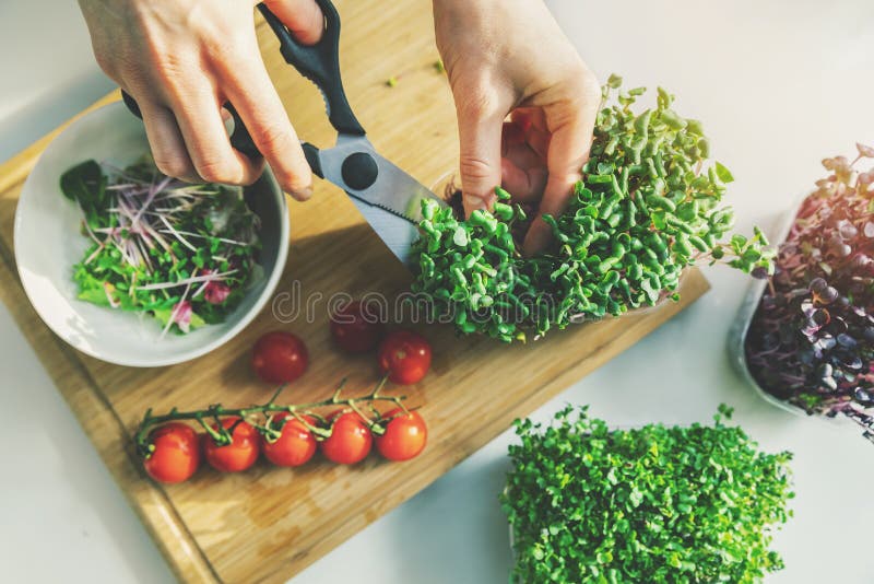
From the camera, how far is the green microgreen bunch at pixel [593, 233]?
From where the picture was taken, the green microgreen bunch at pixel [593, 233] is about 51.3 centimeters away.

Quick one: depth of the mixed salad in bowl at pixel [163, 244]?
From the lens, the mixed salad in bowl at pixel [163, 244] is about 62.4 centimeters away.

depth of the white bowl at pixel [69, 246]
Seen from the camera, the white bowl at pixel [69, 246] lies at a depth of 62.4 centimeters.

For this image, determine the depth of the green tomato stalk at pixel [269, 415].
Seen from the camera, the green tomato stalk at pixel [269, 415] lies at a depth of 62.6 centimeters.

